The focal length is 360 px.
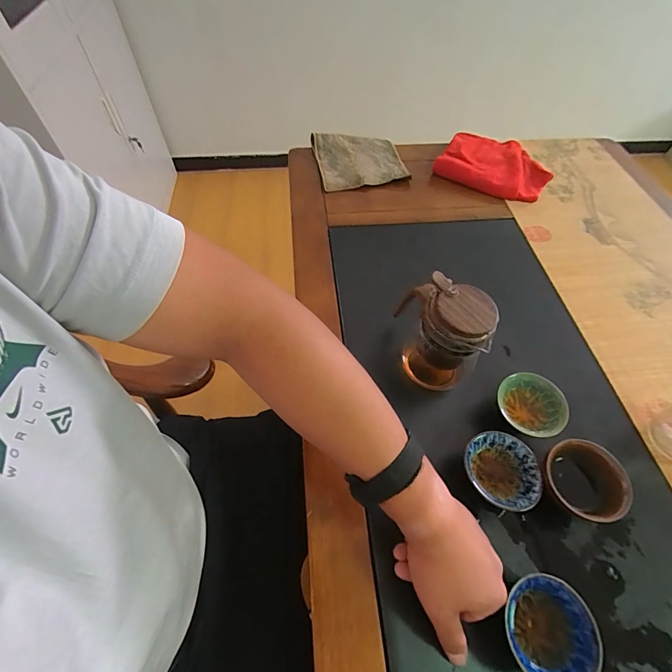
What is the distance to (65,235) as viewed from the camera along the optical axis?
0.209 m

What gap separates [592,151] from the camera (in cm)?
83.7

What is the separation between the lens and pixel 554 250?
25.52 inches

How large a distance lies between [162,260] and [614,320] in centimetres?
63.7

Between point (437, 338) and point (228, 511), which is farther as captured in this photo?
point (228, 511)

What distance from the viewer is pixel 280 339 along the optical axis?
0.934ft

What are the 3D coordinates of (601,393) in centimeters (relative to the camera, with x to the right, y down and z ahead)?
(36.5, 8.0, 49.5)

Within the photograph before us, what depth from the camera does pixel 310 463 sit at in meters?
0.427

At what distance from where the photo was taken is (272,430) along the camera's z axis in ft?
1.947

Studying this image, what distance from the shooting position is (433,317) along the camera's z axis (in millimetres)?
400

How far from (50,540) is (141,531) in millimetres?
89

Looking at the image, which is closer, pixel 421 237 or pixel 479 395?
pixel 479 395

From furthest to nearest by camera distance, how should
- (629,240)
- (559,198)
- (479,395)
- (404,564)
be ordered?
1. (559,198)
2. (629,240)
3. (479,395)
4. (404,564)

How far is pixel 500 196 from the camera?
725 mm

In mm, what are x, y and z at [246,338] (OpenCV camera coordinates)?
(-69, 2, 279)

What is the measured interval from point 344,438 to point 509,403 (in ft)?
0.927

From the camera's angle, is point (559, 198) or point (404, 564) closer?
point (404, 564)

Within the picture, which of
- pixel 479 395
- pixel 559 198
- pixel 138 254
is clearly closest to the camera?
pixel 138 254

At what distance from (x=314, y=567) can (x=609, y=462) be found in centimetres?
33.7

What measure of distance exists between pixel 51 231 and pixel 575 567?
0.554 meters

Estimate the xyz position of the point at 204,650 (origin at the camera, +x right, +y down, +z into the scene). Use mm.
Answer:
(-168, 402, 461)

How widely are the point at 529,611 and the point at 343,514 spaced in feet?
0.664

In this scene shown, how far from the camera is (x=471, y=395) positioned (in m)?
0.507
